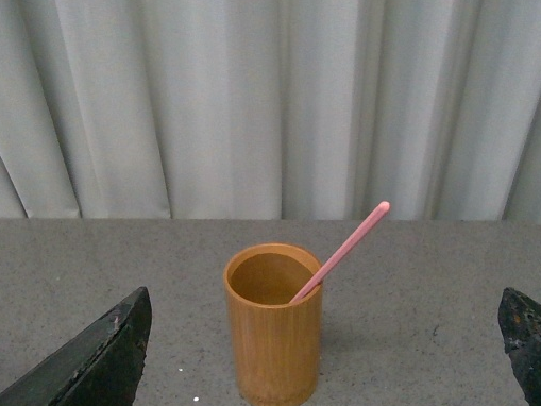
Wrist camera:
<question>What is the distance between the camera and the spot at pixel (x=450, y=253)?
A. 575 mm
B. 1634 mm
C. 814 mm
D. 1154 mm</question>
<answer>A</answer>
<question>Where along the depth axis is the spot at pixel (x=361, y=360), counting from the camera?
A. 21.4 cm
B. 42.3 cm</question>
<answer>B</answer>
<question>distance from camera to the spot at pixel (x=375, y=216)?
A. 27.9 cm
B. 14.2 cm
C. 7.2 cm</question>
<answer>A</answer>
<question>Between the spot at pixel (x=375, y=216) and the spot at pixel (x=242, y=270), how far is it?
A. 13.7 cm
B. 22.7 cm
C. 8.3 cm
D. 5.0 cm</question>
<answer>A</answer>
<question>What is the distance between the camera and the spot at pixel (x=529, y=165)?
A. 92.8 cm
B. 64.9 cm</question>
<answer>B</answer>
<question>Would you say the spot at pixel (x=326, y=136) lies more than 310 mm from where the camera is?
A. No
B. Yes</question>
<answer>B</answer>
